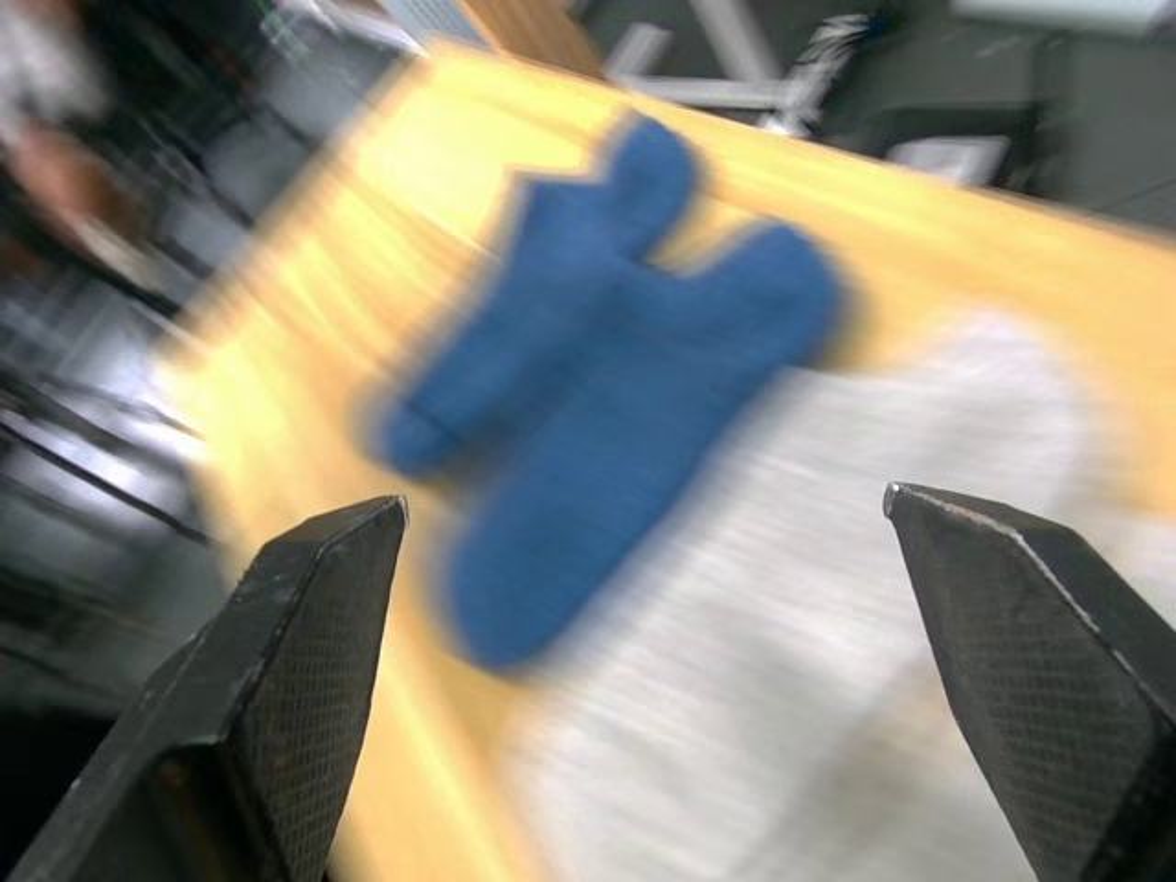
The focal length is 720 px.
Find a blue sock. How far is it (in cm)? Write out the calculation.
Location: (504, 366)
Edges: (421, 473), (657, 123)
Size in the image = sqrt((657 - 421)^2 + (473 - 123)^2) = 422 px
True size ≈ 17.8 cm
Depth = focal length * true size / size in the image = 720 * 17.8 / 422 = 30.4 cm
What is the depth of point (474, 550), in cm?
26.2
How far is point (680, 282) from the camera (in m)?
0.263
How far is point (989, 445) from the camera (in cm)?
17.8
